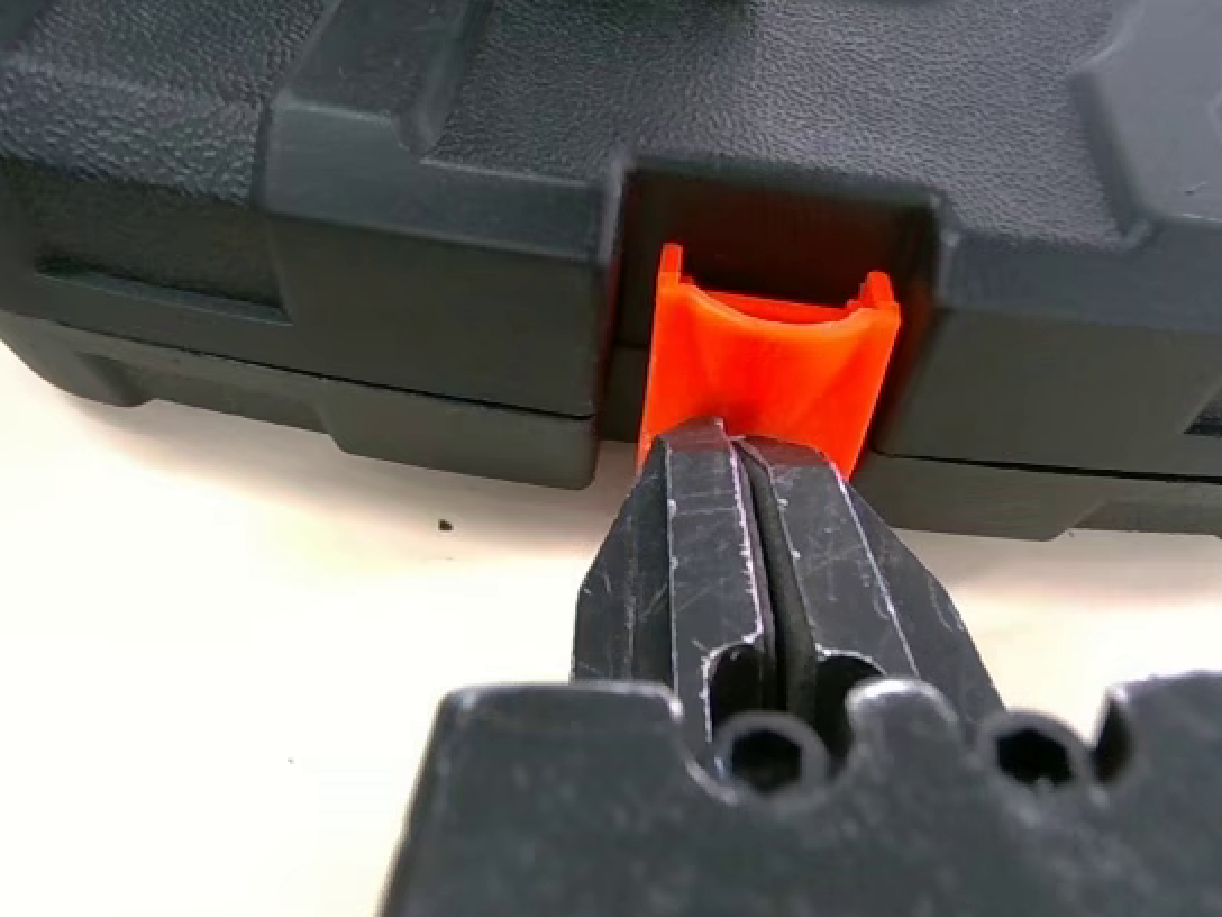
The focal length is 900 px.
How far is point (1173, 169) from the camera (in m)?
0.101
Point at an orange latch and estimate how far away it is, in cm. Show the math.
Pixel: (791, 371)
Endpoints: (652, 353), (882, 379)
Apparent span = √((882 − 652)² + (379 − 353)²) = 231 px
Real span ≈ 2.5 cm
Distance from the camera = focal length × real span ÷ apparent span = 900 × 2.5 ÷ 231 = 9.7 cm
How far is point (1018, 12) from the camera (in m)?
0.117
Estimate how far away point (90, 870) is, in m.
0.102
